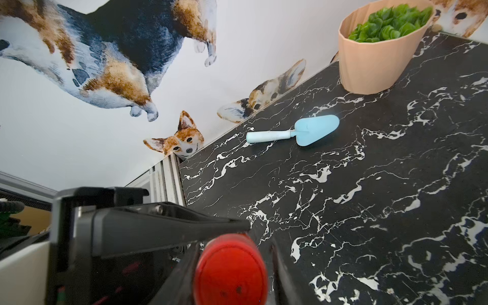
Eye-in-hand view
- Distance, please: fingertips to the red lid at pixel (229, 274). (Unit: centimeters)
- 1.8 centimeters
